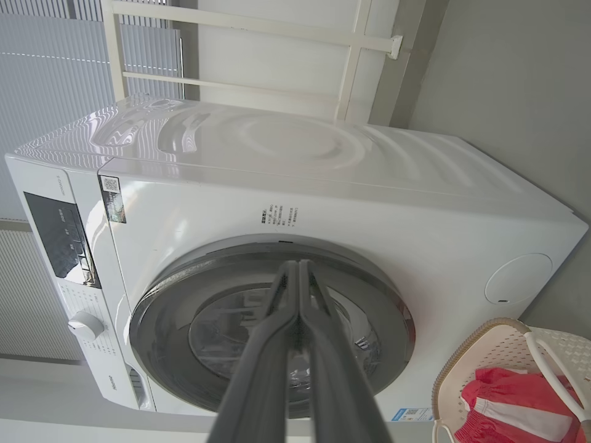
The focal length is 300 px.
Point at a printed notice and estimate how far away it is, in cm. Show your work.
Pixel: (279, 216)
Opposite edges: (262, 212), (296, 218)
Size in pixels = √((296 − 262)² + (218 − 212)²) = 35 px
Real size ≈ 4.6 cm
Distance = focal length × real size / size in pixels = 300 × 4.6 / 35 = 39.4 cm
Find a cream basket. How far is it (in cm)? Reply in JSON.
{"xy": [509, 345], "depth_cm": 46.9}
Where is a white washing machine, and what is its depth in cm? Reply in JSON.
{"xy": [183, 192], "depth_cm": 38.4}
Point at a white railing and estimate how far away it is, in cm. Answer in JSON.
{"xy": [353, 37], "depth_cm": 103.6}
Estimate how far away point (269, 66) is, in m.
1.095
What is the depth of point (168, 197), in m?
0.386
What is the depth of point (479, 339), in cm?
48.0
